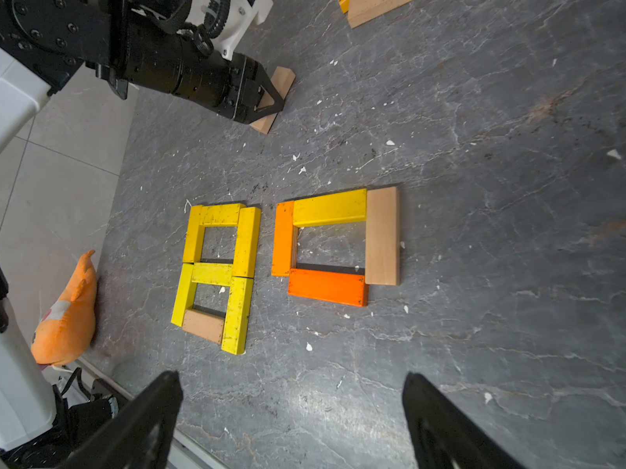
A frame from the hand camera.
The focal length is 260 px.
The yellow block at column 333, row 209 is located 21.6 centimetres from the end effector's fingertips.
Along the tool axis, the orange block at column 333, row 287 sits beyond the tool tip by 16.1 centimetres.
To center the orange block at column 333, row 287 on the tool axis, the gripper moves 3.8 centimetres right and 8.1 centimetres down.
